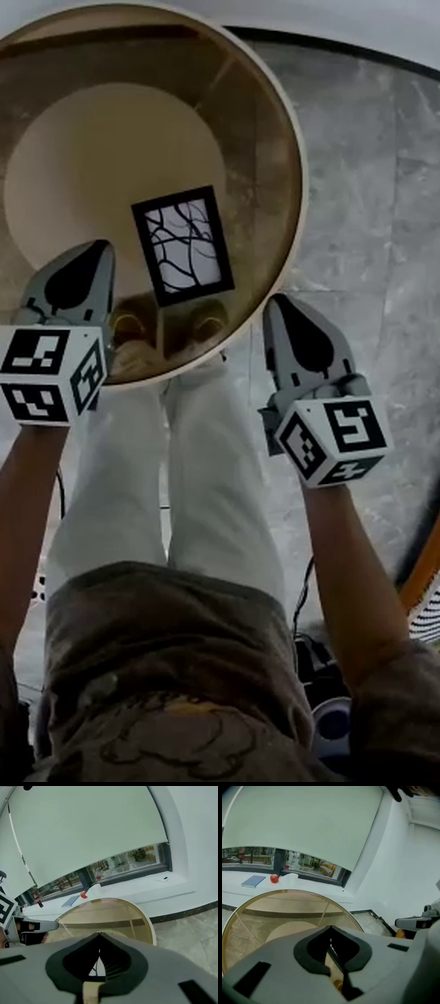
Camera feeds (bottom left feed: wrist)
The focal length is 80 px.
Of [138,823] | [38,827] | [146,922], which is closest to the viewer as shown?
[146,922]

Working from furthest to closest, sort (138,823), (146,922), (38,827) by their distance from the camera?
(38,827) → (138,823) → (146,922)

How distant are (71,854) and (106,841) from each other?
36.7 cm

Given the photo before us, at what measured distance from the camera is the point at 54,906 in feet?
3.180

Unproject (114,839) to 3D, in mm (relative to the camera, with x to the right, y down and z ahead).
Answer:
(55, -458, 617)

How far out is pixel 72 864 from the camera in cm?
78.6

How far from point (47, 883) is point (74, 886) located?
0.377 m

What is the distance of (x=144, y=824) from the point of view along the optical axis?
0.520 meters

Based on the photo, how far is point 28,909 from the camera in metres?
1.354

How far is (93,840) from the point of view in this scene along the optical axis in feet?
2.114

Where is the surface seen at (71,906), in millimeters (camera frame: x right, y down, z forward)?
(-379, 118, 803)

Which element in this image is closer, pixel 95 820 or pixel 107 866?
pixel 95 820

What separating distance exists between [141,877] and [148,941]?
0.702 metres

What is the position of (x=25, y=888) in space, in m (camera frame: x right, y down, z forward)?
(-1.540, -0.122, 1.147)

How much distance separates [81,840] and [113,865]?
47.8cm

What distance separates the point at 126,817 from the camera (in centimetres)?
51.9

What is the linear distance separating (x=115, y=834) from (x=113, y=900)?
52.9cm

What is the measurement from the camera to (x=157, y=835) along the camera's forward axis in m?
0.545

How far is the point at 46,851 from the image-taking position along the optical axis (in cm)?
75.2

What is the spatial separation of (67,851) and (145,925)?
0.891 meters

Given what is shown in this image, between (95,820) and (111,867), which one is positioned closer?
(95,820)

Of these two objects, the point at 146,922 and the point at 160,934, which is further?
the point at 160,934

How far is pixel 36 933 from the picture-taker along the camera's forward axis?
0.160 meters
